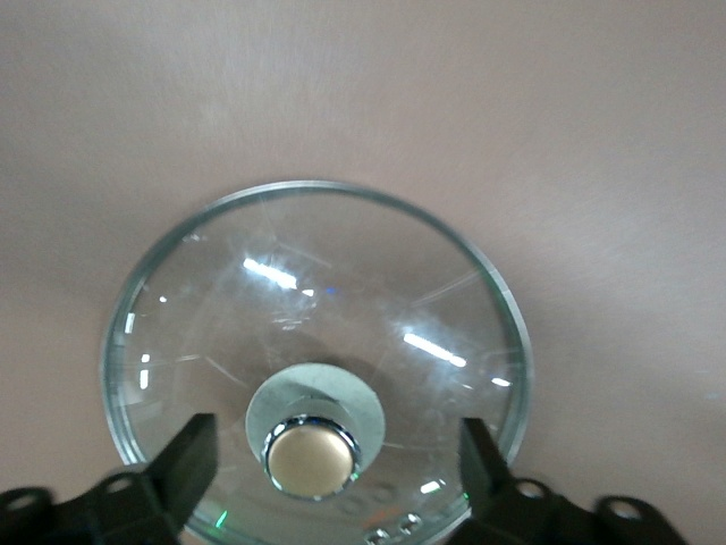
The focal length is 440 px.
further back: pixel (153, 370) or the rounded metal knob at (311, 455) ... Pixel (153, 370).
viewer distance to pixel (622, 166) ... 9 inches.
farther from viewpoint pixel (408, 499) vs pixel (62, 229) ... Pixel (408, 499).
direct distance pixel (62, 229)–the rounded metal knob at (311, 455) ... 7 inches.
d(pixel (501, 211), pixel (605, 190)) ... 2 inches.
est. distance pixel (153, 370) to pixel (408, 499) ... 7 inches.
pixel (501, 211) distance to camera ... 9 inches.
pixel (292, 276) range from camera ... 9 inches.
